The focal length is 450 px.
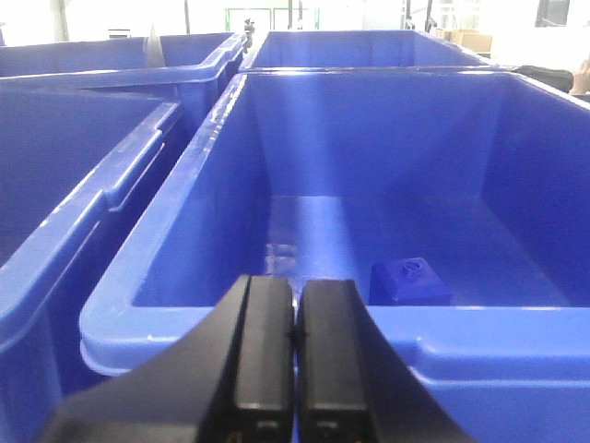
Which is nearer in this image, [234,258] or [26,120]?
[234,258]

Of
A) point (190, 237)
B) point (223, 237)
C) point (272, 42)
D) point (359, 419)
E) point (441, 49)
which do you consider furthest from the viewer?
point (272, 42)

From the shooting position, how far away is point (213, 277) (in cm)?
31.8

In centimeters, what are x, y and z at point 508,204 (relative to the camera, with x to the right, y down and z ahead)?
(26.5, 0.4, 54.1)

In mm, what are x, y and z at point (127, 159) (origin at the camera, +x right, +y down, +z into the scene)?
(-107, -29, 313)

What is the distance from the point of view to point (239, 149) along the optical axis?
0.454m

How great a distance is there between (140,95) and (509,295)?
41.3cm

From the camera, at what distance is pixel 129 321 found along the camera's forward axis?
163mm

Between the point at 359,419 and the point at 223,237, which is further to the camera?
the point at 223,237

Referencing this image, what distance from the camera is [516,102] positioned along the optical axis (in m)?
0.536

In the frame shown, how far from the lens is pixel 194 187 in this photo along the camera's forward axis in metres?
0.269

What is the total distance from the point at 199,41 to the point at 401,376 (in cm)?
80.0

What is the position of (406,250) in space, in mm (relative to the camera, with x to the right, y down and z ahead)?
(135, 54, 505)

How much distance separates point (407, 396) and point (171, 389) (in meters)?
0.036

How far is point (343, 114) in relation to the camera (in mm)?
582

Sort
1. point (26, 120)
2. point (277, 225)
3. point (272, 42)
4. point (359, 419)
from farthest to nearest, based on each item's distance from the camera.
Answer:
point (272, 42) > point (277, 225) > point (26, 120) > point (359, 419)

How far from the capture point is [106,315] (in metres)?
0.165

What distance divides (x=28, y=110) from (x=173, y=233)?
1.095 ft

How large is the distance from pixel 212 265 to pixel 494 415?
206mm

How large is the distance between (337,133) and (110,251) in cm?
38.2

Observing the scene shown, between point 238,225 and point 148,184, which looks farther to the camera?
point 238,225

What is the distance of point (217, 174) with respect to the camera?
1.122 ft

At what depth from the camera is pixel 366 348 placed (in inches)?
3.36
